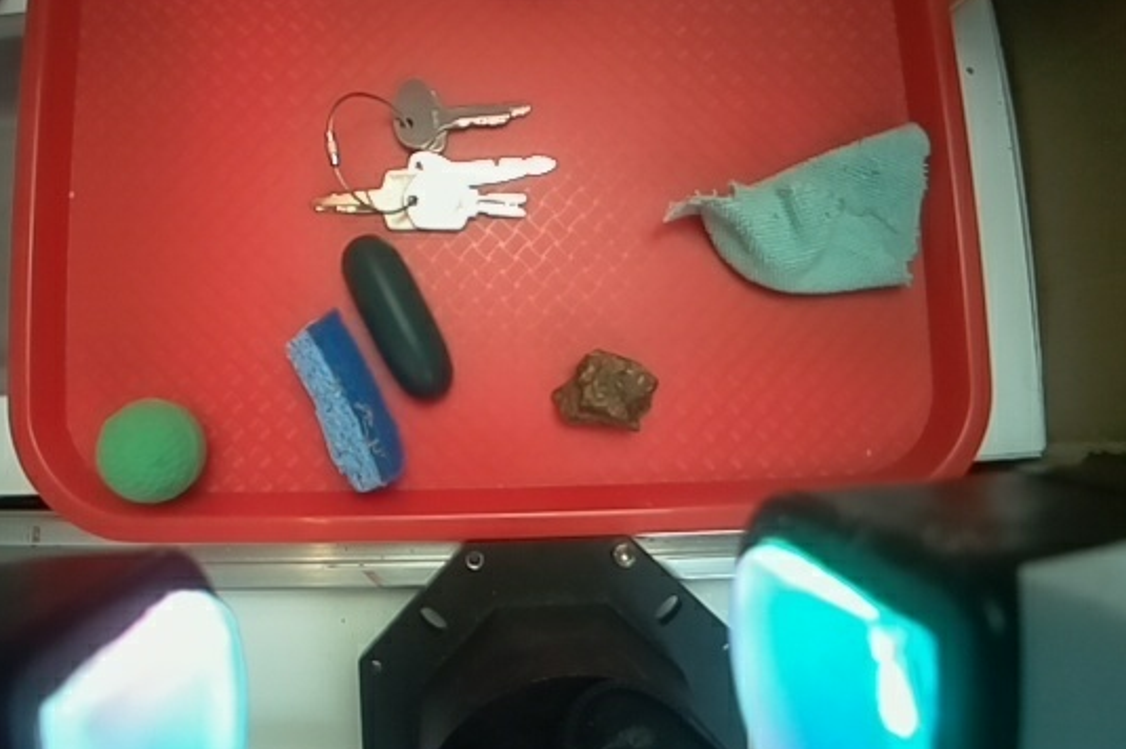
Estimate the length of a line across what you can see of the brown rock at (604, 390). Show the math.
Actual span ≈ 3.2 cm
Opposite edges: (596, 426), (614, 355)
Span in the image = √((614 − 596)² + (426 − 355)²) = 73 px
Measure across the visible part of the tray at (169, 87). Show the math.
Actual span ≈ 42.7 cm
Opposite edges: (15, 197), (971, 187)
Span in the image = √((971 − 15)² + (197 − 187)²) = 956 px
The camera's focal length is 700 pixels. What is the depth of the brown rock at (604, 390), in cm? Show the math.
Depth = focal length × actual span ÷ span in the image = 700 × 3.2 ÷ 73 = 30.7 cm
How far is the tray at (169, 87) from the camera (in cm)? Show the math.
Depth = focal length × actual span ÷ span in the image = 700 × 42.7 ÷ 956 = 31.3 cm
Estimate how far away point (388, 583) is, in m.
0.303
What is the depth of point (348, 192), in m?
0.314
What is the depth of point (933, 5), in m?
0.307
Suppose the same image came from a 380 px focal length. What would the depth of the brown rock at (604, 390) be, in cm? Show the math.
Depth = focal length × actual span ÷ span in the image = 380 × 3.2 ÷ 73 = 16.7 cm
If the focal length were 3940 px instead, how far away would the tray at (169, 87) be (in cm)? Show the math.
Depth = focal length × actual span ÷ span in the image = 3940 × 42.7 ÷ 956 = 176.0 cm
